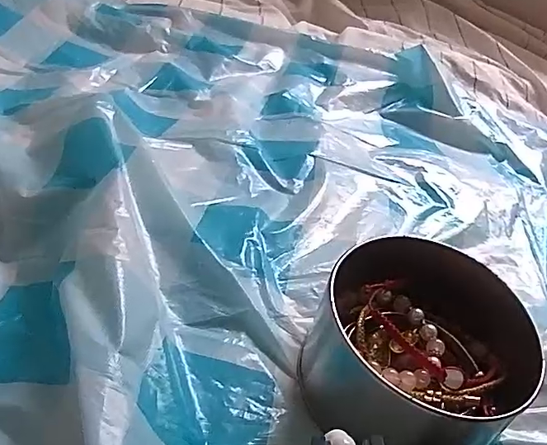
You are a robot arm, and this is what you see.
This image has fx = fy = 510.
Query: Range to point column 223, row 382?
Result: Roughly 19.3 centimetres
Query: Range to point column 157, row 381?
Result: Roughly 17.2 centimetres
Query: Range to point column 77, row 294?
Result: Roughly 18.6 centimetres
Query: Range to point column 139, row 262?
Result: Roughly 21.3 centimetres
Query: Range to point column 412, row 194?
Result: Roughly 36.1 centimetres
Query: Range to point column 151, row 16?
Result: Roughly 56.9 centimetres
